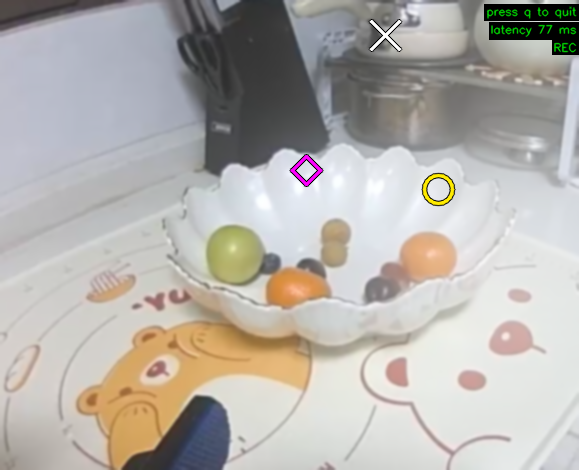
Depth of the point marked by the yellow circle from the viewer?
0.475 meters
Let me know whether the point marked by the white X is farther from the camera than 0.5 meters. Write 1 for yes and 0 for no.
1
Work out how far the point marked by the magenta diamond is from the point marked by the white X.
0.284 meters
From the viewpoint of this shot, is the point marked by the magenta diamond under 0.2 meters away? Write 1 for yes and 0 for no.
0
